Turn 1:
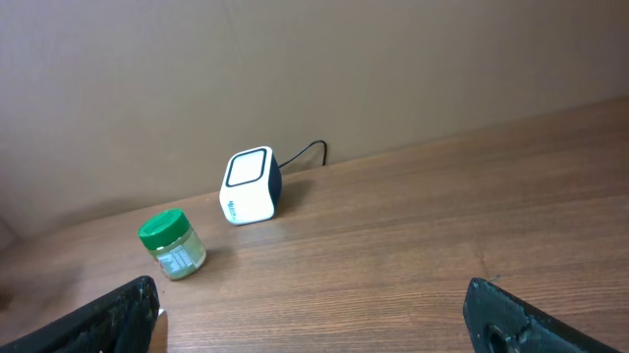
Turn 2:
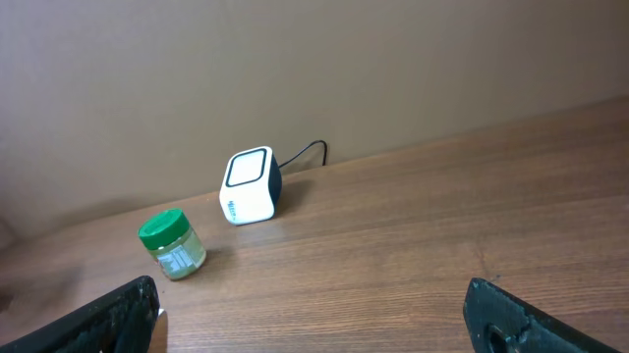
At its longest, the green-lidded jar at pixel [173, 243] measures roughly 9.6 cm.
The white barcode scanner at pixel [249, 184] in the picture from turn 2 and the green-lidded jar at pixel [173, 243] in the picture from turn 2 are 14.5 cm apart.
